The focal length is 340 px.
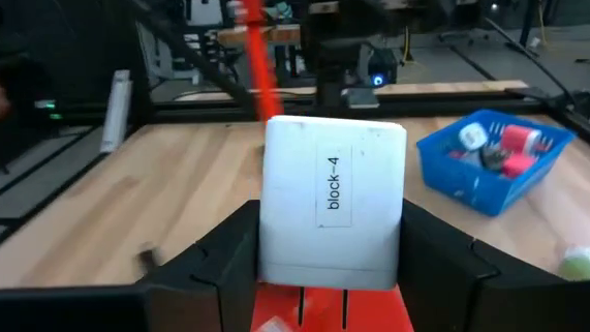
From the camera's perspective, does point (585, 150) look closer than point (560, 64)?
Yes

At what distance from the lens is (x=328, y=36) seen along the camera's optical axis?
0.354 meters

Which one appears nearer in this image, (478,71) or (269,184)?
(269,184)

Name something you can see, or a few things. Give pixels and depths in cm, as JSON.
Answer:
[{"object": "white block", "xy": [331, 201], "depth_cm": 8.5}]

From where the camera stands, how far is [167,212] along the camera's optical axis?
0.406 metres

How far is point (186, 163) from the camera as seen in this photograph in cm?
50.7

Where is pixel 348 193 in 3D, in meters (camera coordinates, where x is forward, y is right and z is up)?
(0.084, 0.013, -0.007)

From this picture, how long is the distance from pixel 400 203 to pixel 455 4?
30.2cm

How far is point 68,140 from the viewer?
608 millimetres

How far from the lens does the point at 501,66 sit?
333.9cm

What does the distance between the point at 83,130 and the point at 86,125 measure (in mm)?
26

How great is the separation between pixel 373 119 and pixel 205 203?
1.102 ft

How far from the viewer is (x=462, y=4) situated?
0.332 meters

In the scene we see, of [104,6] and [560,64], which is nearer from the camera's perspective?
[104,6]

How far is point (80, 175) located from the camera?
498 millimetres

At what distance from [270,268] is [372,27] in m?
0.291

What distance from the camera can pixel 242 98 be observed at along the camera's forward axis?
0.605m

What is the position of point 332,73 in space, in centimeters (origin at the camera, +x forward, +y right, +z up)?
(57.1, 6.3, 15.7)
